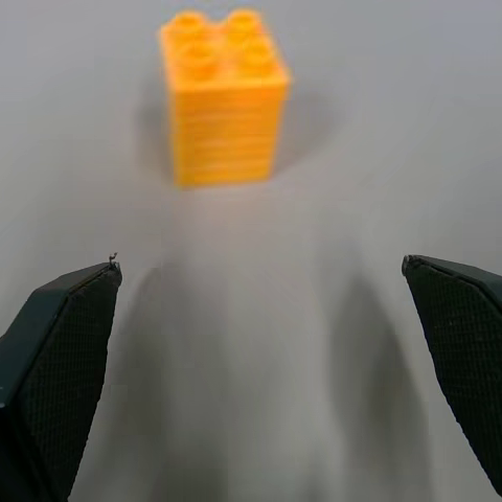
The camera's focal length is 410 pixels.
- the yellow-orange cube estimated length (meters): 0.05
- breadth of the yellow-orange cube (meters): 0.03
